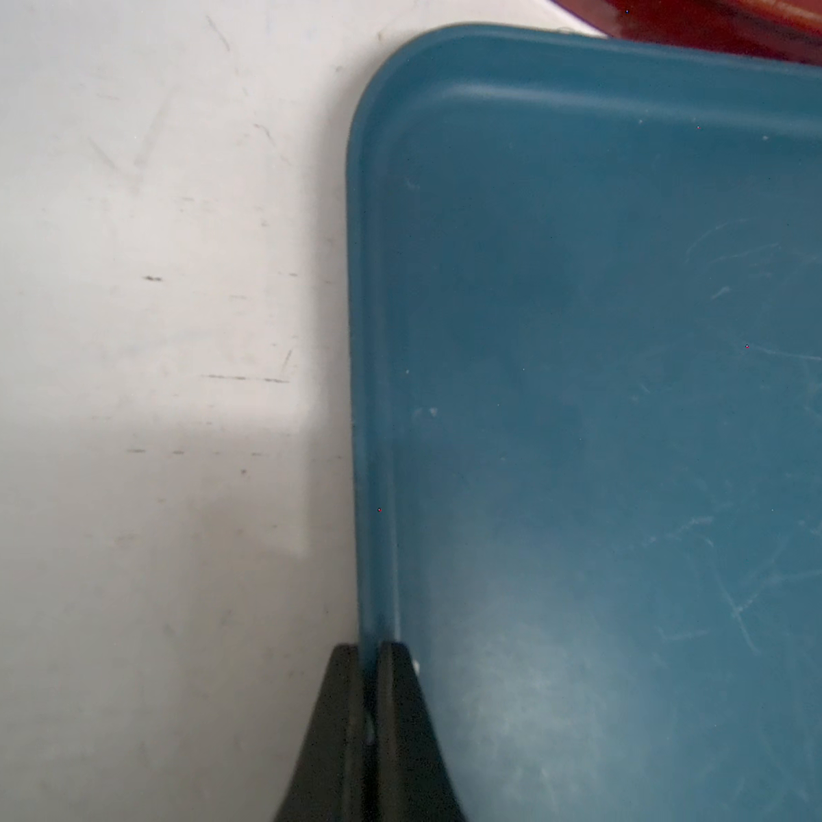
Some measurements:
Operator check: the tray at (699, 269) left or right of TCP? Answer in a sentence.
Measured against the claw, the tray lies right.
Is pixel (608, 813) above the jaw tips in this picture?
No.
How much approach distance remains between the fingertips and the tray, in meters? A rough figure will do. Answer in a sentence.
Counting only the direction the gripper points, the tray is ahead of the jaw tips by 0.06 m.
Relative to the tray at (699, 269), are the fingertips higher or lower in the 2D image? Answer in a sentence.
In the 2D image, the fingertips appear lower than the tray at (699, 269).
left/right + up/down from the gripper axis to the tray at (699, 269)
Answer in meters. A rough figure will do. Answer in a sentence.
In the gripper's own frame, pointing the fingers straight at the tray at (699, 269) calls for a shift of 0.08 m to the right and 0.06 m up.
